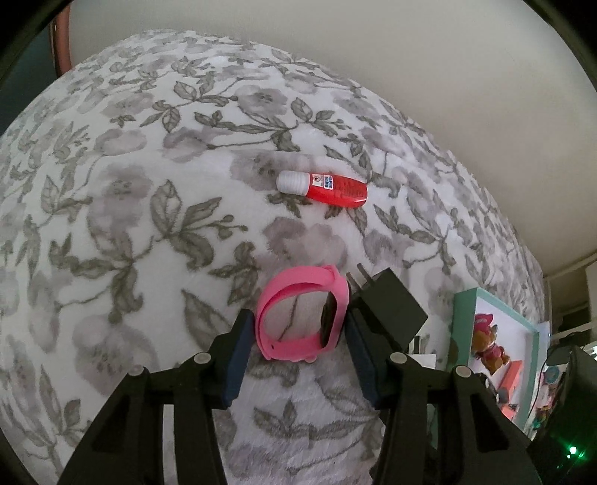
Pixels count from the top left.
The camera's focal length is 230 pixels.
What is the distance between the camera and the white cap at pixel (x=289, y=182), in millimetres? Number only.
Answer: 169
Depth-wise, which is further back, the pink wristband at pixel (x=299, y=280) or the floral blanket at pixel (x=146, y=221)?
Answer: floral blanket
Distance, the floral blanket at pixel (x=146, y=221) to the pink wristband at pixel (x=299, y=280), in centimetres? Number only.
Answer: 11.9
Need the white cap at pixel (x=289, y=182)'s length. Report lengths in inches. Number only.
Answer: 1.0
